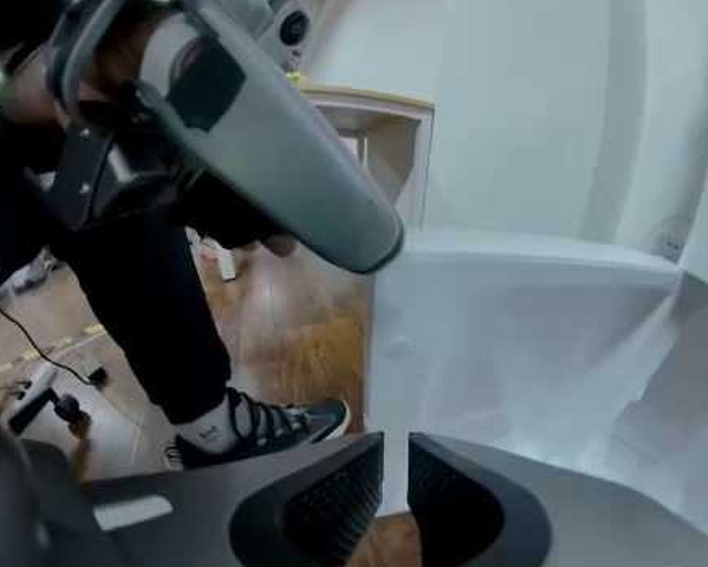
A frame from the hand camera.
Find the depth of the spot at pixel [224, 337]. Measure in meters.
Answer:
Around 0.646 m.
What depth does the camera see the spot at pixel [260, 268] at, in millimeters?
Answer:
It's 1107 mm away.
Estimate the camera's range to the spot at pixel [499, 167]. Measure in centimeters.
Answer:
It's 46.9 cm away.
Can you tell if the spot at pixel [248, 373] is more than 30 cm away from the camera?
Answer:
Yes
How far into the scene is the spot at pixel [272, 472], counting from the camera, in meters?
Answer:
Roughly 0.061 m from the viewpoint.
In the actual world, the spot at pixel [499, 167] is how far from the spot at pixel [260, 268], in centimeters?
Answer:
Approximately 99.6 cm.
